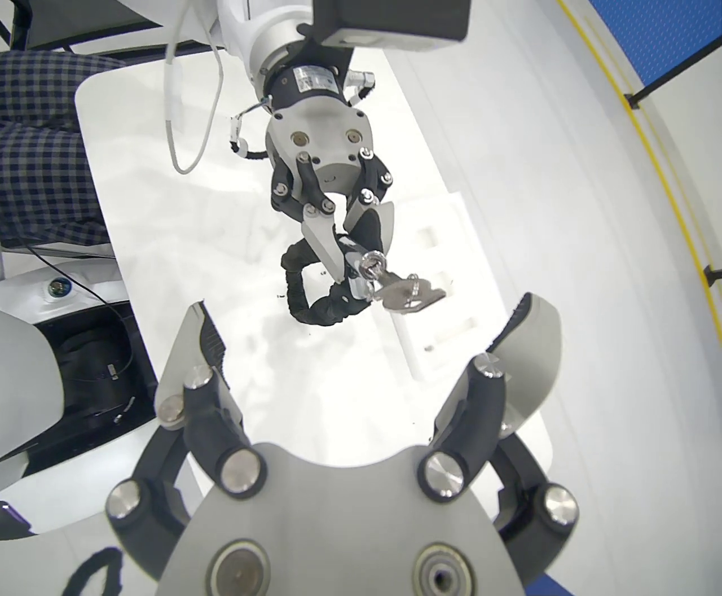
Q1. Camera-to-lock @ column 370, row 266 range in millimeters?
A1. 154mm

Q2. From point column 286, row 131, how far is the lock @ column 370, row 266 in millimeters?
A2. 109mm

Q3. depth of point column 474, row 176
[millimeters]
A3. 1356mm

